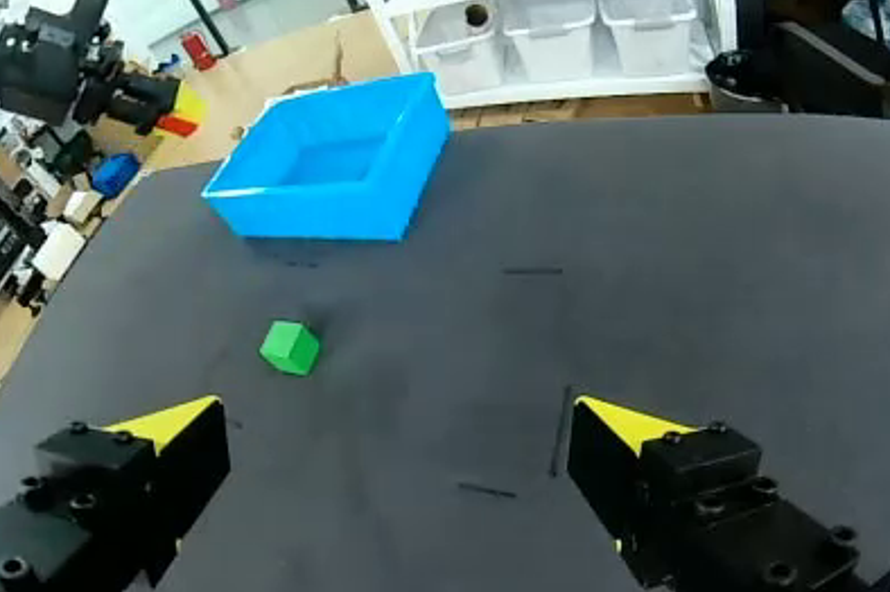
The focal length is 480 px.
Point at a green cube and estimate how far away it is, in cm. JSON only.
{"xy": [290, 351], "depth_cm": 34.0}
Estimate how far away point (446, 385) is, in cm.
30.7
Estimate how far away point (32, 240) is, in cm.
222.1
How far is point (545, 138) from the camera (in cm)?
43.6
